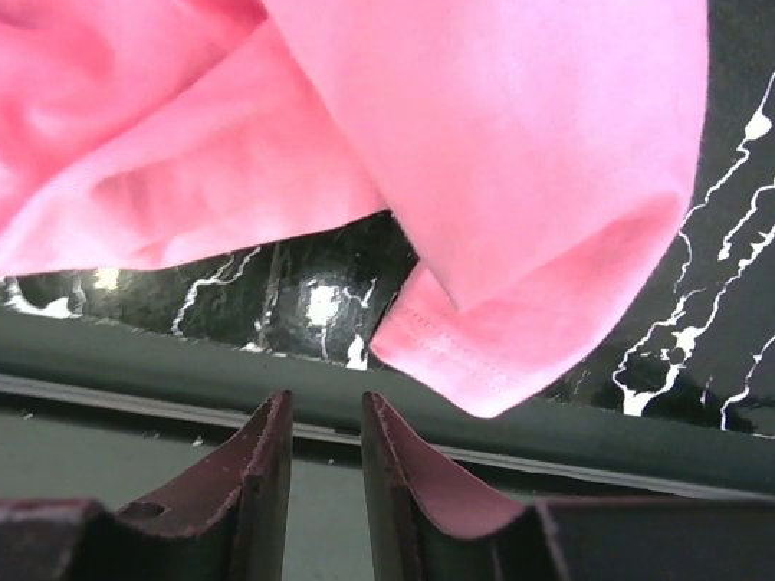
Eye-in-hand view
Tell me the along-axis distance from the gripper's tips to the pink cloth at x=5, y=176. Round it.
4 centimeters more.
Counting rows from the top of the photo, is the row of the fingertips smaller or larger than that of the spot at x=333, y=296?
The row number is larger for the fingertips.
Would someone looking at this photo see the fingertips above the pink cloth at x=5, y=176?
No.
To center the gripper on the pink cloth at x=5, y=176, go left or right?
Looks like left.
